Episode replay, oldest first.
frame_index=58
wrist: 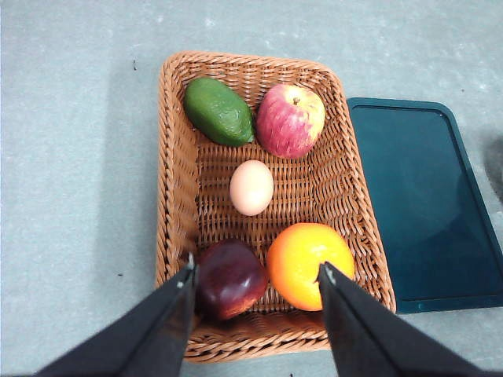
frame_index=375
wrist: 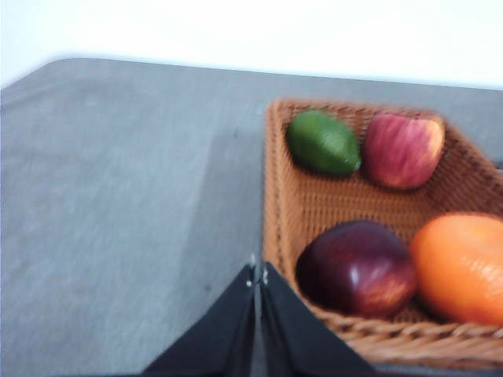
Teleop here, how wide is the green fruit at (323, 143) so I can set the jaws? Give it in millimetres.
58 millimeters
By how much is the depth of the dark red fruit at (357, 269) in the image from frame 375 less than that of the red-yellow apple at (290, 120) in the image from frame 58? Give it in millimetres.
156 millimeters
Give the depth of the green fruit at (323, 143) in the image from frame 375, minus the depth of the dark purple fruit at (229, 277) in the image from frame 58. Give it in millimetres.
61 millimeters
